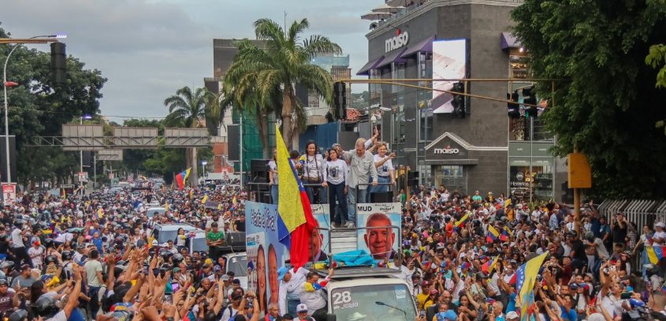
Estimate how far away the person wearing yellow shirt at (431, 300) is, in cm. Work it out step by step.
Edge pixels: (435, 288), (425, 309)
Physical span ≈ 39.2 cm
Span in the image = √((435 − 425)² + (309 − 288)²) = 23 px
Focal length ≈ 880 px
Distance from the camera = focal length × physical span ÷ span in the image = 880 × 39.2 ÷ 23 = 1499.8 cm
